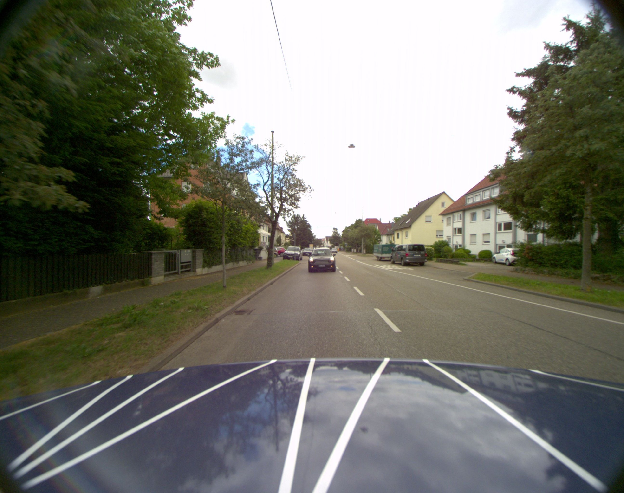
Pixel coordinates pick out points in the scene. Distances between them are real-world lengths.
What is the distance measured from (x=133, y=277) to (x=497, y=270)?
20.2 m

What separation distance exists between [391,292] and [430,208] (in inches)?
1514

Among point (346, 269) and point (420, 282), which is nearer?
point (420, 282)

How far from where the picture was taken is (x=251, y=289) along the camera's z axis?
27.6ft

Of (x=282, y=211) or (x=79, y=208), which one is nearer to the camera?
(x=79, y=208)

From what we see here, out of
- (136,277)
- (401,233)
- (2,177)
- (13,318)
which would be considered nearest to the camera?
(2,177)

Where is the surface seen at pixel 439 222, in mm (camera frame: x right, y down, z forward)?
(23219, -4799, 40241)

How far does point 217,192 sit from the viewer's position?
6.20 meters

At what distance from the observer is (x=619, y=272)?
9.93 meters

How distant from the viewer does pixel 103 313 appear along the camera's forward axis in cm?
511

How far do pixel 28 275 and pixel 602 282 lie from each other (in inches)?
715

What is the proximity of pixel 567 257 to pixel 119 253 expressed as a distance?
719 inches

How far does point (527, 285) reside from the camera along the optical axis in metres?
8.69

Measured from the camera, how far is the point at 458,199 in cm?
3295

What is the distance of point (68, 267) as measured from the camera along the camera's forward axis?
5412mm

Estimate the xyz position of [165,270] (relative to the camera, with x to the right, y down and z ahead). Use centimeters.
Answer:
(-604, 88, 896)

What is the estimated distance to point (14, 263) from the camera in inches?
182

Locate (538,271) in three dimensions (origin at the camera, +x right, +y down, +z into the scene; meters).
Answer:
(11.68, 1.19, 11.37)

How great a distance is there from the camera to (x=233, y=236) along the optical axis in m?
14.2

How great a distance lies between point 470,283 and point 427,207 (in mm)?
34544

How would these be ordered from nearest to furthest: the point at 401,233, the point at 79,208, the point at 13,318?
the point at 13,318 → the point at 79,208 → the point at 401,233

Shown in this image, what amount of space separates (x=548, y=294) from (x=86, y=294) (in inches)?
555

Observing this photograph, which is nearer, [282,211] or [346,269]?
[282,211]
